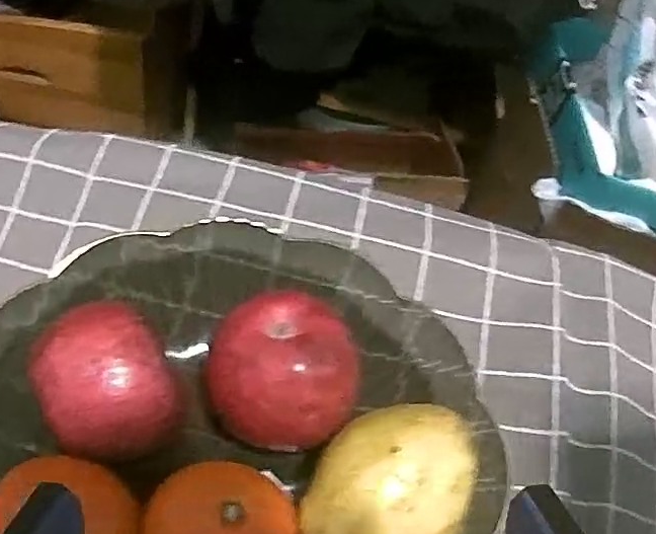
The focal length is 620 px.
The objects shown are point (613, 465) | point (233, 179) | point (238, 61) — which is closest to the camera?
point (613, 465)

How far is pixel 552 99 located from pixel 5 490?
0.56m

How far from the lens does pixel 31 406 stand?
0.842 feet

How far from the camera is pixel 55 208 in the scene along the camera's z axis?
0.34 metres

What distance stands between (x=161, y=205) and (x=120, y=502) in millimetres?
181

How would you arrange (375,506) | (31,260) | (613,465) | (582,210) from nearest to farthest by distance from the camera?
(375,506), (613,465), (31,260), (582,210)

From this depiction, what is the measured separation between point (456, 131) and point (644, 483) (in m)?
0.64

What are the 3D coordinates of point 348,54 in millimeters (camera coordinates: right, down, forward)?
(21, -199, 559)

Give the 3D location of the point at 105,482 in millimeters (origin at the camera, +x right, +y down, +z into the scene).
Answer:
(-86, 83, 219)

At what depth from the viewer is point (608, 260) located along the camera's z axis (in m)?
0.37

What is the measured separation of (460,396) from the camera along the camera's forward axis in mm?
269

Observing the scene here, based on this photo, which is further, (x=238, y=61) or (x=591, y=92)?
(x=238, y=61)

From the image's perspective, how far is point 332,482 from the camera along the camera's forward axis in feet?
0.73

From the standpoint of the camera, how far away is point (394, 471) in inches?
8.50

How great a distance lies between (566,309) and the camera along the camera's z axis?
342 mm

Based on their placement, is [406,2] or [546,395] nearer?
[546,395]

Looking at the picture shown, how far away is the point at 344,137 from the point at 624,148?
34.2 cm

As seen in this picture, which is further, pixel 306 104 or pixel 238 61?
pixel 306 104

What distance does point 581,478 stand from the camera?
0.28 m

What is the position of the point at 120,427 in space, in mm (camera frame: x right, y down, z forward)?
(-82, 63, 230)

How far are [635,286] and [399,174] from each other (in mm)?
384

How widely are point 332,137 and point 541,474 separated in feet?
1.83

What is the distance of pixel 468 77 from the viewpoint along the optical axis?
2.768ft
